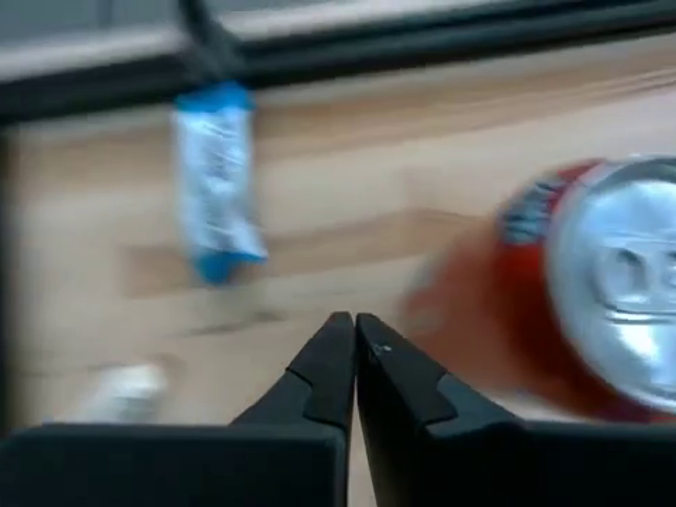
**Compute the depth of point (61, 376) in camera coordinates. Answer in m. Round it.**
0.20 meters

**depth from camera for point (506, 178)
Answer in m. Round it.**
0.23 meters

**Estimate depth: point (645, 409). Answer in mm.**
92 millimeters

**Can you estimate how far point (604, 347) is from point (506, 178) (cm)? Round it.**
15 centimeters

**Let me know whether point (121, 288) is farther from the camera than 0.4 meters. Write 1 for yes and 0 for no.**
0

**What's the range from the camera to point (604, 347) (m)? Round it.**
0.09 meters

